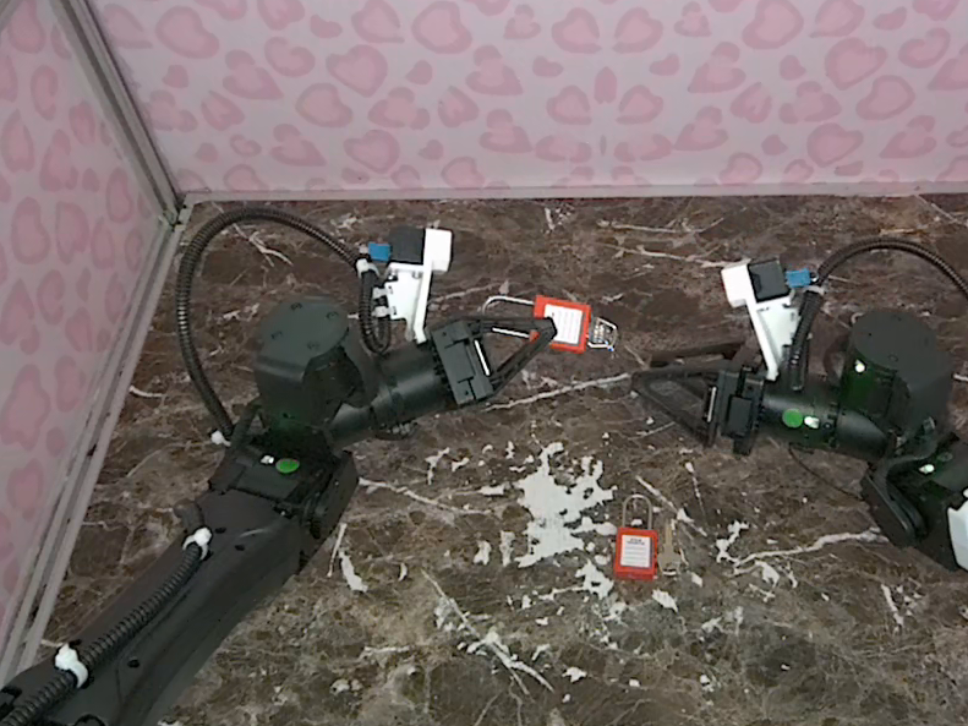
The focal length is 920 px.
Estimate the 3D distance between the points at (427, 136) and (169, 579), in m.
0.771
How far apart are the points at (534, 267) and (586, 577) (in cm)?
40.5
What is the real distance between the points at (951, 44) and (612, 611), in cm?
76.1
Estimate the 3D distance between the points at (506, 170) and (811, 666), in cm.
70.8
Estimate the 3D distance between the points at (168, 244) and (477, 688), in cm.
73.2
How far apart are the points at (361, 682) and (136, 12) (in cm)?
76.9
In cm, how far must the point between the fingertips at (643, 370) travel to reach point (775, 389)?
11.2
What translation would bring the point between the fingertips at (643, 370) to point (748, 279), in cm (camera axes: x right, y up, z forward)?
7.5, 7.5, -5.8
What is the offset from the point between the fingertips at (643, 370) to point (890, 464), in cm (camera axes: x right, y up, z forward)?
16.7, -5.6, -10.2
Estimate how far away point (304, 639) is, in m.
0.863
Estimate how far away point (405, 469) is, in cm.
97.8
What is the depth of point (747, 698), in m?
0.826
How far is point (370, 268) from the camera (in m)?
0.685
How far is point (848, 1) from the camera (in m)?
1.057
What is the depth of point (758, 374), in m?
0.683
